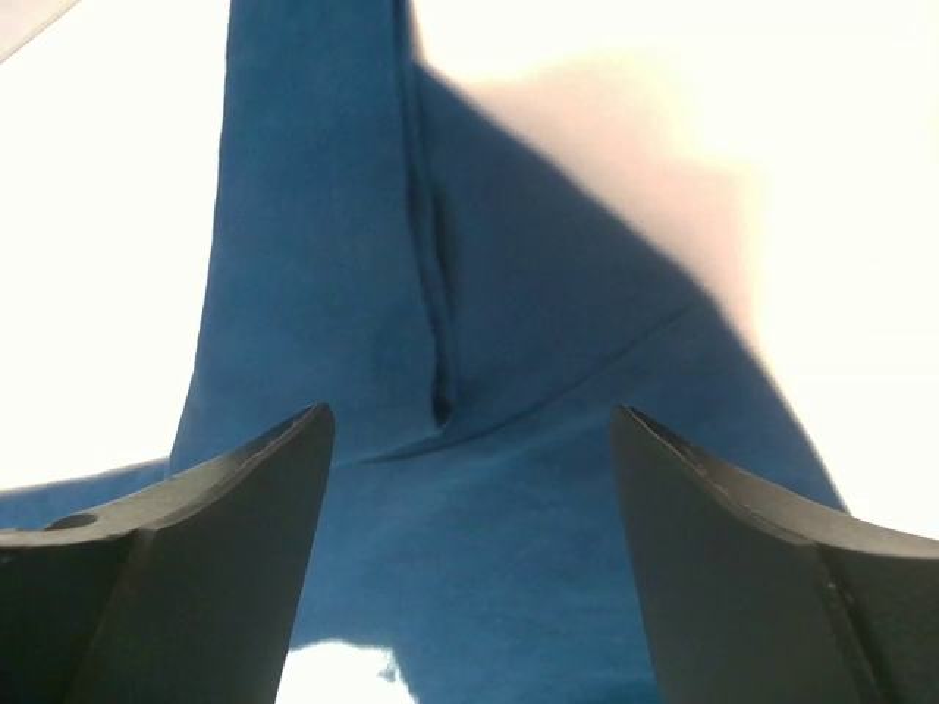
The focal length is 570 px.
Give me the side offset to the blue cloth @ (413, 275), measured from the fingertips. 1.6 centimetres to the left
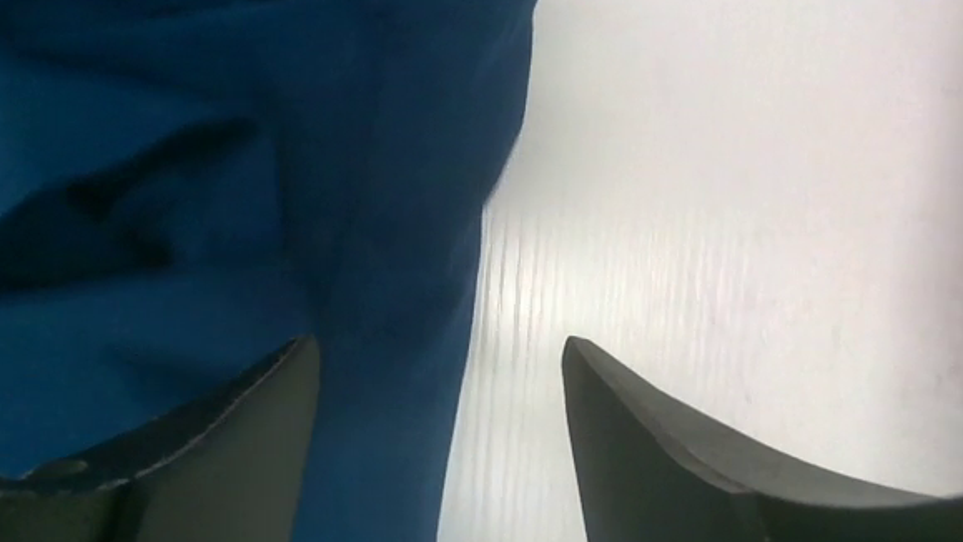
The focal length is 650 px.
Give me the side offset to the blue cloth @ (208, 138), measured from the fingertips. 7.3 centimetres to the left
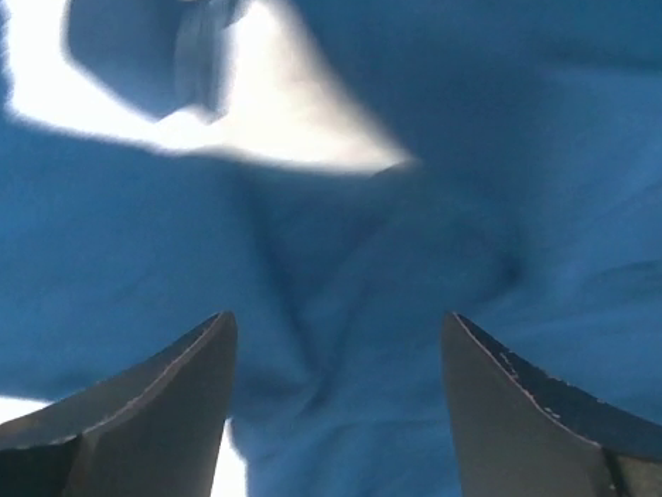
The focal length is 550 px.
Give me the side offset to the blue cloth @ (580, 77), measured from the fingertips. 8.4 centimetres to the right
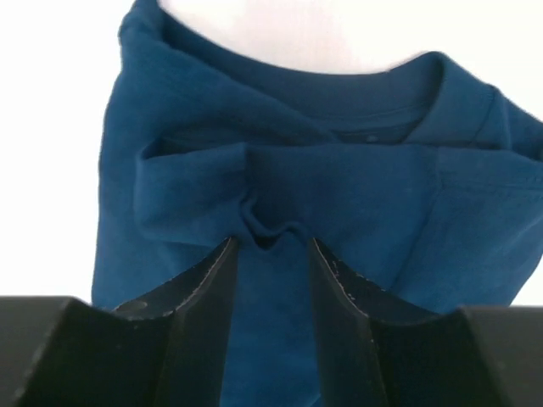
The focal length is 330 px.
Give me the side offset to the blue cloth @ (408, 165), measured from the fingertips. 6.1 centimetres to the right
